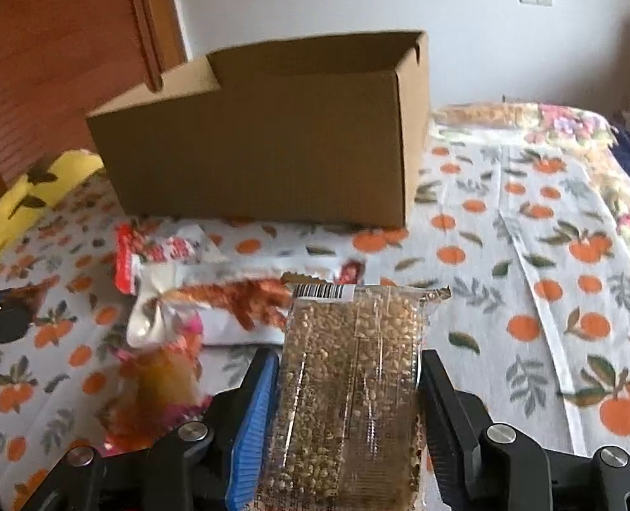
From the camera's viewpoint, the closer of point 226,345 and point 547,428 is point 547,428.
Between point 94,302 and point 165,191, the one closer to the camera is point 94,302.
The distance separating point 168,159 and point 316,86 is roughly 6 inches.
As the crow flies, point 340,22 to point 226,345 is 78 inches.
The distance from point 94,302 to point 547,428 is 13 inches.
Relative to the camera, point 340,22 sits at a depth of 69 inches.
